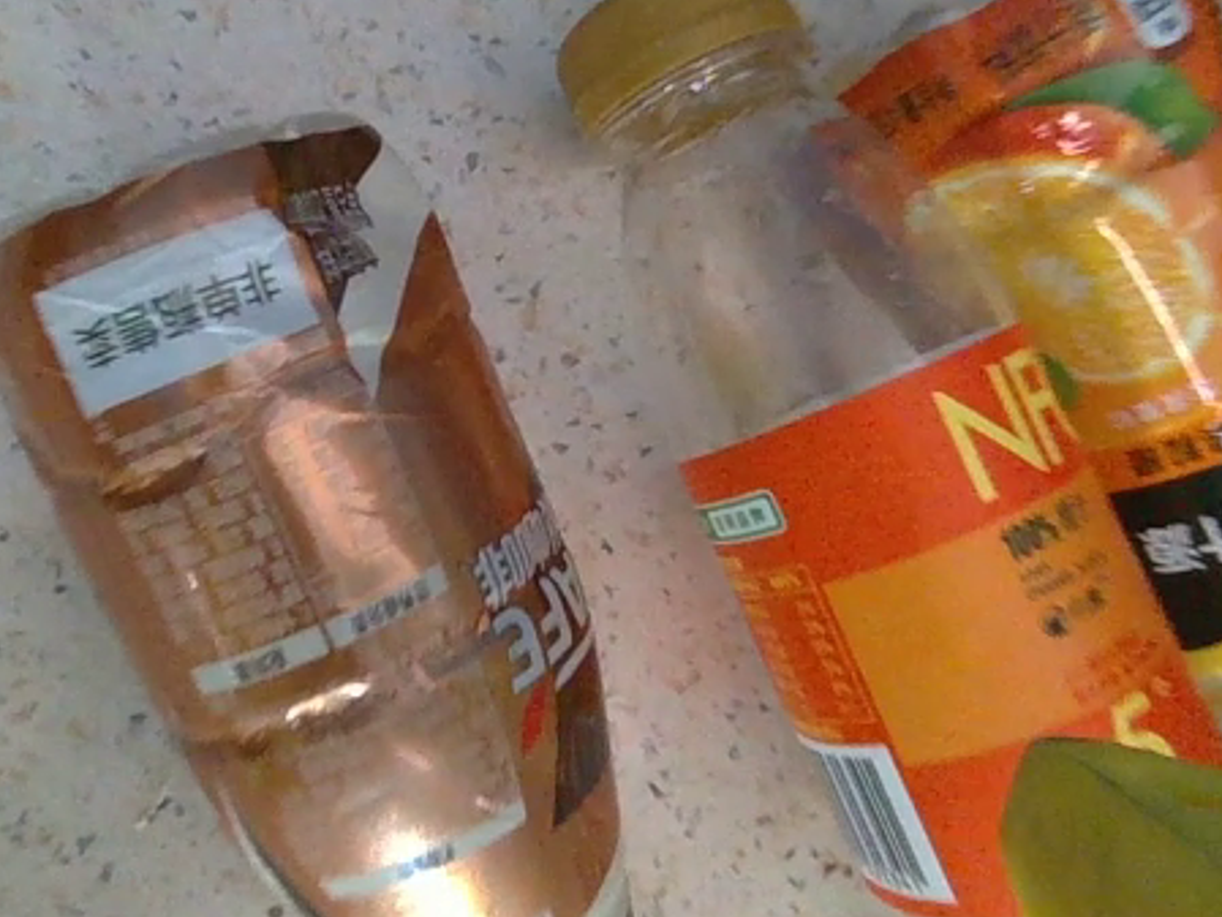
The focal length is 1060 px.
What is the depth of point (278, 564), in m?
0.115
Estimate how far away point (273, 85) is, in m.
0.182
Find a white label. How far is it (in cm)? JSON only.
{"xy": [170, 311], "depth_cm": 11.1}
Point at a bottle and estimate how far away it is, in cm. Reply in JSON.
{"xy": [894, 488], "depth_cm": 14.7}
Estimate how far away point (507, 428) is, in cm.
13.4
